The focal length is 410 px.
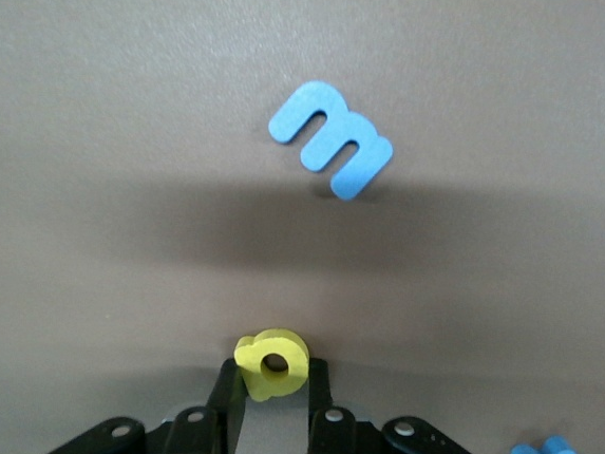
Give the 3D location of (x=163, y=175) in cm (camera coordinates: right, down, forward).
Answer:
(-4.8, -1.8, 14.1)

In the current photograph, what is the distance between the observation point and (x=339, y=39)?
13.2cm

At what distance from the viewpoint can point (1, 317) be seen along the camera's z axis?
0.497 feet

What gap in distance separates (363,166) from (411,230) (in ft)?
0.100

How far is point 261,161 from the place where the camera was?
140 millimetres

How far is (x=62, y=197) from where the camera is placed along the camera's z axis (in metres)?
0.142

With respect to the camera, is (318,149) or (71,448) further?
(318,149)

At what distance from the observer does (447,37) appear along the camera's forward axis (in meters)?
0.132

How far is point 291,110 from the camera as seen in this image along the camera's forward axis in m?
0.129

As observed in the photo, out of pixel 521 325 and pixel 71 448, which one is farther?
pixel 521 325

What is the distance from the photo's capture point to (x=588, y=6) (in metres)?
0.130

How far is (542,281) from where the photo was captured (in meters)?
0.150

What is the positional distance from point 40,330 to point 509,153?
0.182 meters

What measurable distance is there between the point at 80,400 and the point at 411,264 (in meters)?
0.139

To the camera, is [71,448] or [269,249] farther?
[269,249]

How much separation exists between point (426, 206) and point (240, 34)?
0.085 meters

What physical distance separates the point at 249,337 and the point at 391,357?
0.178ft

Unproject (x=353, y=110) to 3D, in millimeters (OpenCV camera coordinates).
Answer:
(17, -39, 136)

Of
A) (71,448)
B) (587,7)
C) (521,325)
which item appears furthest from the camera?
(521,325)

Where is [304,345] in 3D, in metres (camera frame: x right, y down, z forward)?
(0.001, 0.044, 0.151)

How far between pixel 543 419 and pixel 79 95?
21.1cm

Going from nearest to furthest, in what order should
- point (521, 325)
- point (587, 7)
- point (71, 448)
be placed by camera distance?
point (71, 448) < point (587, 7) < point (521, 325)

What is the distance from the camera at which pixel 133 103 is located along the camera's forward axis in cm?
13.5
